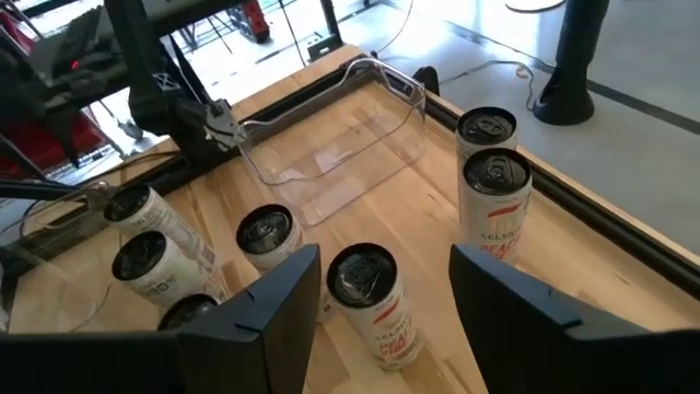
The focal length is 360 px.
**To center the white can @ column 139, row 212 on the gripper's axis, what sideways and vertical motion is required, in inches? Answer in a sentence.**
In the gripper's frame, pointing the fingers straight at the white can @ column 139, row 212 calls for a shift of 9.6 inches left and 3.7 inches down.

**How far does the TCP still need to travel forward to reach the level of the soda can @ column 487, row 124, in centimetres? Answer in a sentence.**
The along-axis distance from the fingertips to the soda can @ column 487, row 124 works out to 24.5 centimetres.

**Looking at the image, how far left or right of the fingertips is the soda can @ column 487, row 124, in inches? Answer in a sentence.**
Seen from the wrist camera, the soda can @ column 487, row 124 is offset from the fingertips by 4.5 inches right.

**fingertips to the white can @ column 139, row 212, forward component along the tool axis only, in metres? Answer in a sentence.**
To be level with the white can @ column 139, row 212, the gripper must still advance 0.252 metres.

